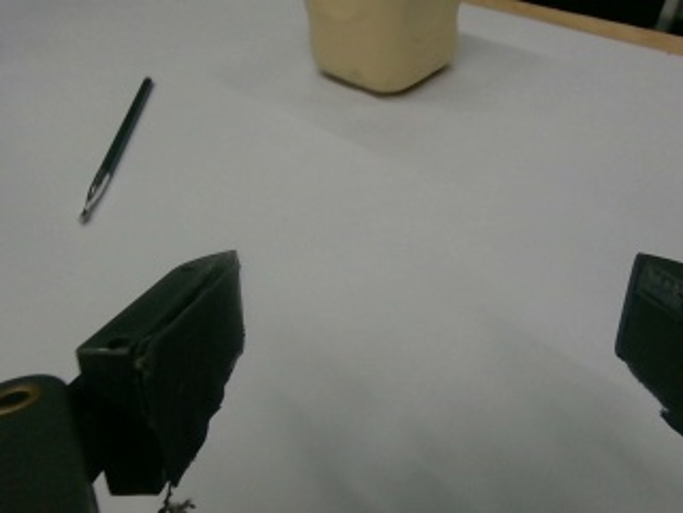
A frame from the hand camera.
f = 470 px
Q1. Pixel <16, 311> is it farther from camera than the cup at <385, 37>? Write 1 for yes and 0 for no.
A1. 0

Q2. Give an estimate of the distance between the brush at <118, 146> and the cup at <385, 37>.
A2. Approximately 0.167 meters.

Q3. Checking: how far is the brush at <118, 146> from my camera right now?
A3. Approximately 0.280 meters.

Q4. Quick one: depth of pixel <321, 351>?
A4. Approximately 0.175 meters.

